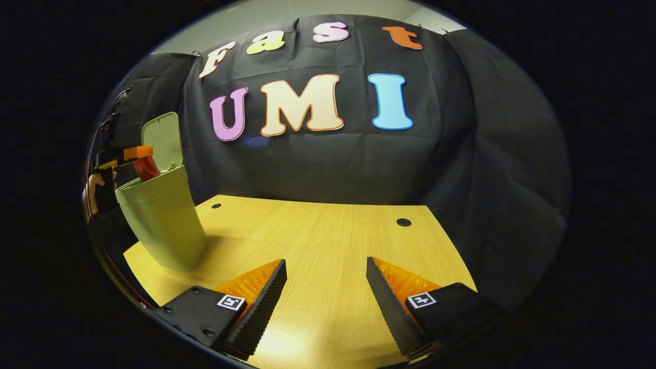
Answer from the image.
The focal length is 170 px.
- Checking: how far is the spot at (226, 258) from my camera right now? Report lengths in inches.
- Approximately 15.1in
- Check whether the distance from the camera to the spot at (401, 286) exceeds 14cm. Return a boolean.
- False
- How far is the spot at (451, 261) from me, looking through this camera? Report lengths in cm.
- Approximately 31.8cm
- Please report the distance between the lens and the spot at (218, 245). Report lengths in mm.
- Approximately 434mm
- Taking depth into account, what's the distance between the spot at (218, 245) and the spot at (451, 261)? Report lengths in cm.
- Approximately 67.0cm
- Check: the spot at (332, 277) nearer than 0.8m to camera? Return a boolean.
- True
